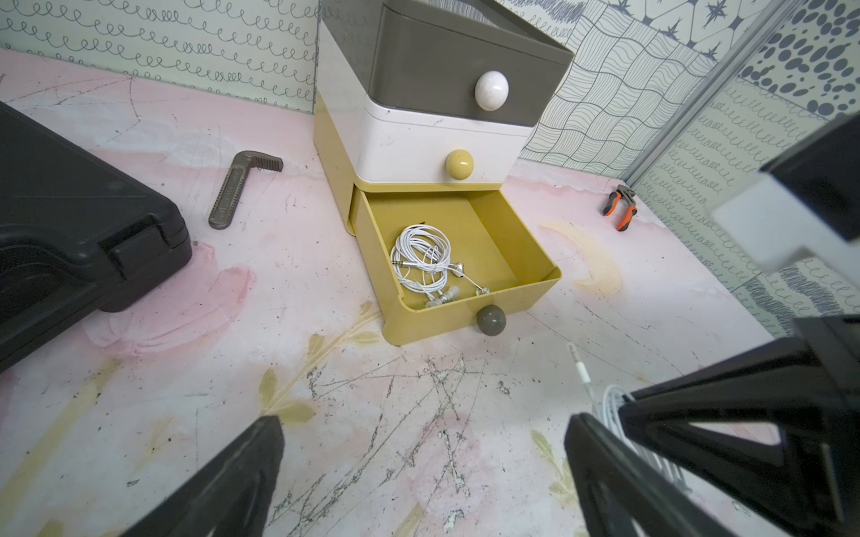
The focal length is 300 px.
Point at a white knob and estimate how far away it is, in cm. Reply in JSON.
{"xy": [491, 88], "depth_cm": 25.3}
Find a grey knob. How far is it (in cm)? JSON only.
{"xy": [491, 316], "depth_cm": 29.0}
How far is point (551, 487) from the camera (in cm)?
24.6
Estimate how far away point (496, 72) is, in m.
0.26
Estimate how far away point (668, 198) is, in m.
0.74
